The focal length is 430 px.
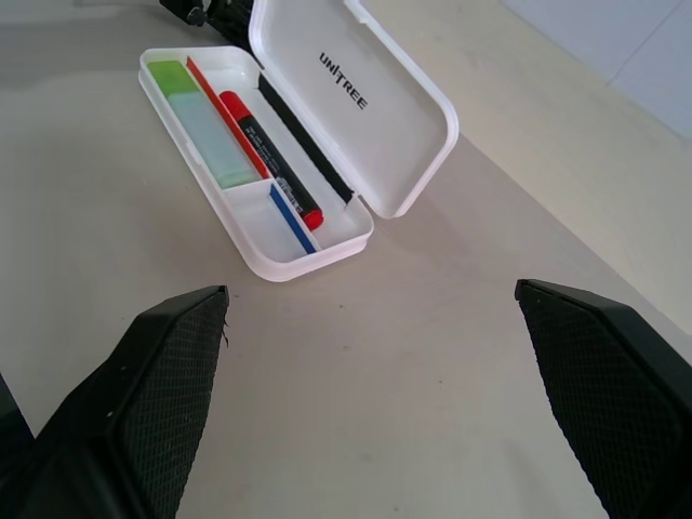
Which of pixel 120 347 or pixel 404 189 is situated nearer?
pixel 120 347

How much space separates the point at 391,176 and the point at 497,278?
0.114m

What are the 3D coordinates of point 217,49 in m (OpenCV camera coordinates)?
(-0.096, -0.163, 0.329)

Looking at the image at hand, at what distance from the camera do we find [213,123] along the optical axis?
0.295 meters

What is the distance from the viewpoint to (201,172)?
26.7 cm

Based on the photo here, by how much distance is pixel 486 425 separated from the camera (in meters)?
0.245

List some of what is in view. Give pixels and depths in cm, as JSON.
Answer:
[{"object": "pale translucent block", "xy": [211, 134], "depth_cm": 29.0}, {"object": "red marker", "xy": [271, 157], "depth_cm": 29.0}]

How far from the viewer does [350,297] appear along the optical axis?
0.871 feet

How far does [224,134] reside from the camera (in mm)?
293

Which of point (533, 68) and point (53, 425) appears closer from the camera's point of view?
point (53, 425)

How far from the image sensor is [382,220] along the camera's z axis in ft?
1.021

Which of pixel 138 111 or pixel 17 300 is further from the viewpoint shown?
pixel 138 111

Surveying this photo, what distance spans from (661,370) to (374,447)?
17.9 cm

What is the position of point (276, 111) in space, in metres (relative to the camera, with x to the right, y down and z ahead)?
(-0.051, -0.115, 0.333)

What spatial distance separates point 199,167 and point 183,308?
20.6 cm

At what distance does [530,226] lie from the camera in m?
0.364

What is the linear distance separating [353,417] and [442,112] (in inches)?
6.68

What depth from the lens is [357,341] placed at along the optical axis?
250 millimetres
